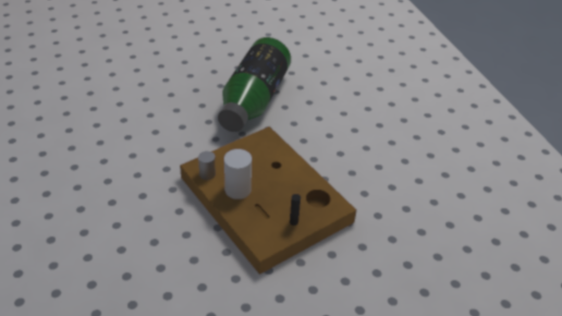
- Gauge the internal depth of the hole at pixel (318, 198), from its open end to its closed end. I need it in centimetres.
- 1.3 cm
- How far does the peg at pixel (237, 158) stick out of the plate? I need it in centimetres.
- 4.1 cm
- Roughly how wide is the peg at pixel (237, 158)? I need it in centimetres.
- 2.5 cm
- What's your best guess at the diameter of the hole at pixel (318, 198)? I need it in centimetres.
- 2.4 cm
